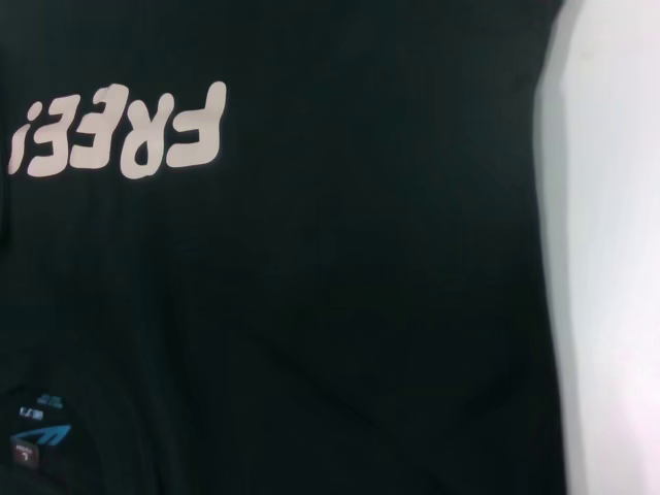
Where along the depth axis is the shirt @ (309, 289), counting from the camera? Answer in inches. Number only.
10.6

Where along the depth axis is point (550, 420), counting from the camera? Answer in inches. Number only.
8.3

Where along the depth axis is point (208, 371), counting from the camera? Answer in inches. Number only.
11.1

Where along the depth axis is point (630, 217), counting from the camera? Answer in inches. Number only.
8.5

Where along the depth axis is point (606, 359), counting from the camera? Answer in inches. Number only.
8.2

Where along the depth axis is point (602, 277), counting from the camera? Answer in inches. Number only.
8.5

